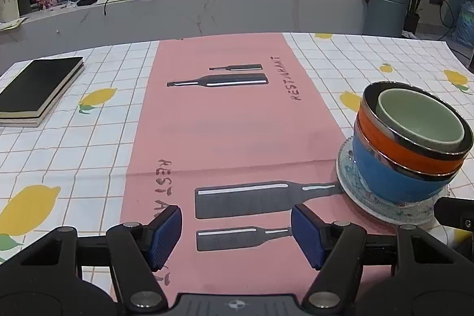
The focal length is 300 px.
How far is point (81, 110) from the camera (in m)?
0.452
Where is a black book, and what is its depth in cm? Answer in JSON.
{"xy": [30, 93], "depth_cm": 45.4}
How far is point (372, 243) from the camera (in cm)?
8.8
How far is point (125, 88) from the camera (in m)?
0.504
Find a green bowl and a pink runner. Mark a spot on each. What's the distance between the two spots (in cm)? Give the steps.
Green bowl: pixel (416, 115), depth ~ 27.2 cm
Pink runner: pixel (269, 134), depth ~ 40.6 cm
Offset in the image plane ~ 14.1 cm
Depth offset = 40.6 - 27.2 = 13.4 cm
Total distance = sqrt(offset in the image plane**2 + depth offset**2) = sqrt(14.1**2 + 13.4**2) = 19.5 cm
